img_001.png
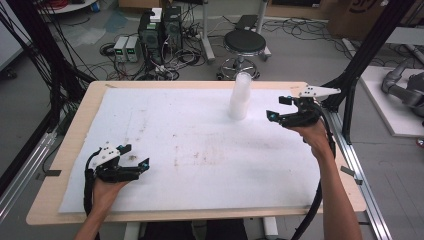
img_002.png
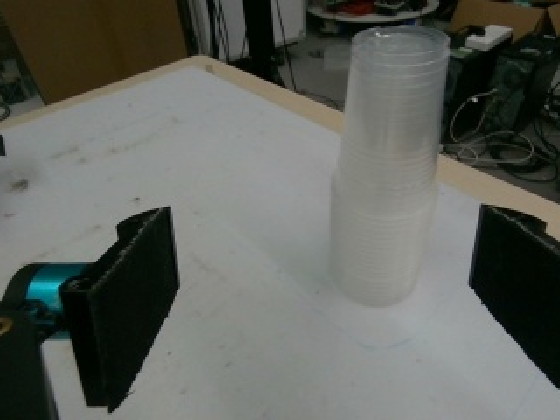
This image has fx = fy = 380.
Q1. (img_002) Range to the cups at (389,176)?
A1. Approximately 21.6 centimeters

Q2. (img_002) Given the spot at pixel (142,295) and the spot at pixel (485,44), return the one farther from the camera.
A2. The spot at pixel (485,44)

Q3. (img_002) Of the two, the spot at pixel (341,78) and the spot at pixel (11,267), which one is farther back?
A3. The spot at pixel (341,78)

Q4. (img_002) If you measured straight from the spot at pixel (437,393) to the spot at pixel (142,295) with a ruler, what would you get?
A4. Approximately 22.5 centimeters

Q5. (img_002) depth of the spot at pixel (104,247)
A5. Approximately 35.9 centimeters

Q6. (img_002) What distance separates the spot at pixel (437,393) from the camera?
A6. Approximately 23.7 centimeters

